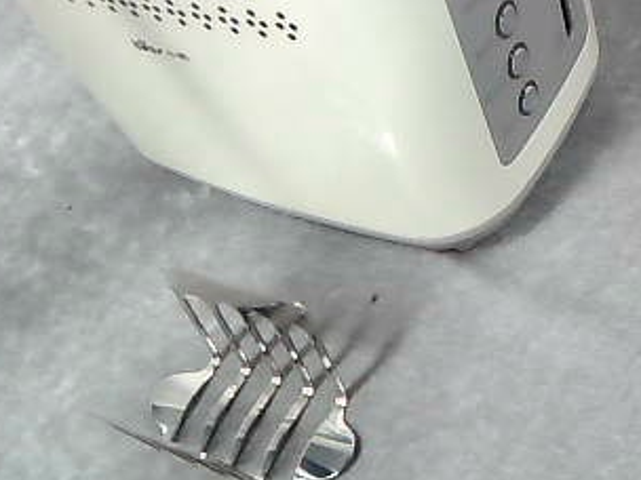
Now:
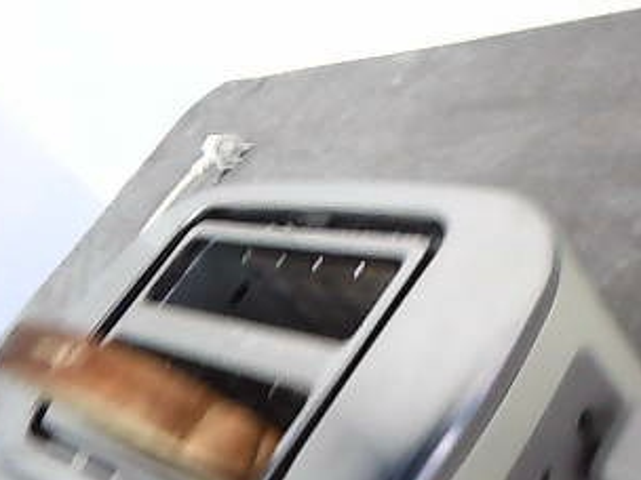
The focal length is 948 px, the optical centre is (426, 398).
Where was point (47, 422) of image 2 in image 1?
out of view
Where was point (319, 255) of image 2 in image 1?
out of view
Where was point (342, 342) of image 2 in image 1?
out of view
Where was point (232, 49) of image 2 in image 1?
out of view
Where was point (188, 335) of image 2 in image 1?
out of view
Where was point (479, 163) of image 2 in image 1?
out of view
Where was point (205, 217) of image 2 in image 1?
out of view
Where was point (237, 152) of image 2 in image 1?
out of view
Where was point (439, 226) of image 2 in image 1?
out of view
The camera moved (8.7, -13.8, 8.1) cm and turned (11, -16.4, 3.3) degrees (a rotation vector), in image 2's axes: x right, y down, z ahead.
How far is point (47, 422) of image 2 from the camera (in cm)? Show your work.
In image 1: out of view, so can't triangulate
Estimated depth ≈ 36.8 cm
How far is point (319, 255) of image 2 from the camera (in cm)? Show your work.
In image 1: out of view, so can't triangulate
Estimated depth ≈ 32.8 cm
